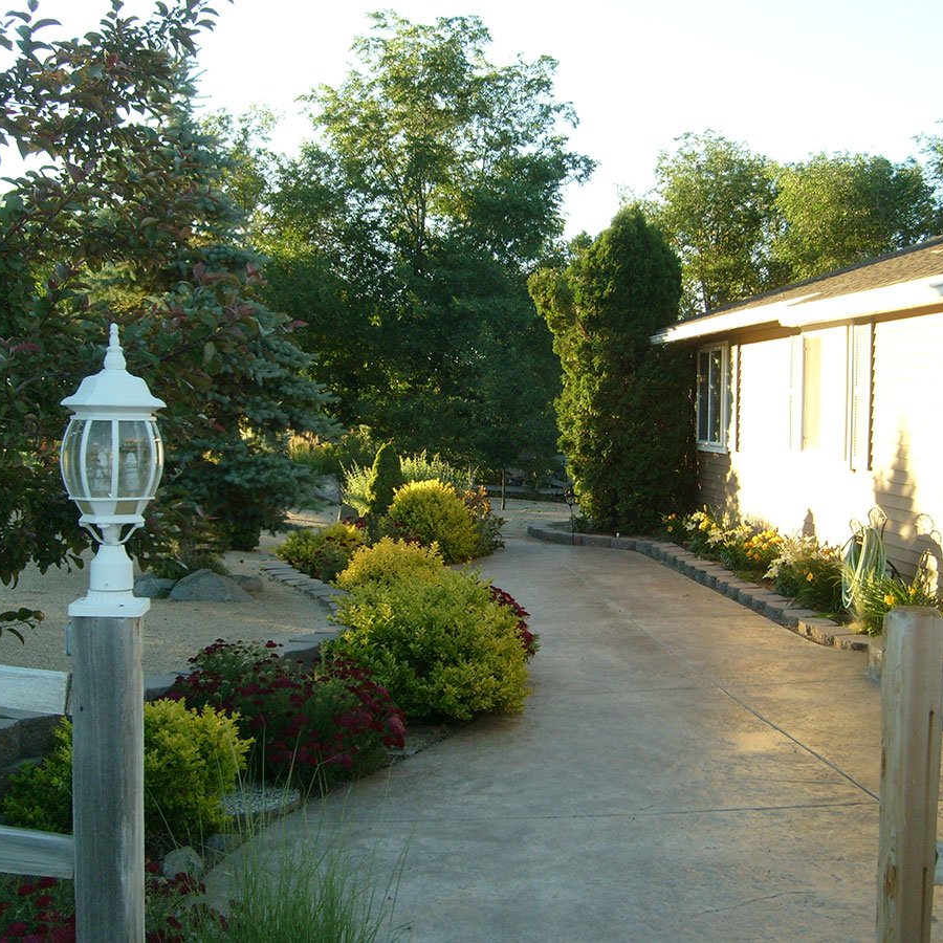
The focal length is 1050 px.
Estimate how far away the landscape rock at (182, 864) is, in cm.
386.1
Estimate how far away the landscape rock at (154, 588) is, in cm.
903.9
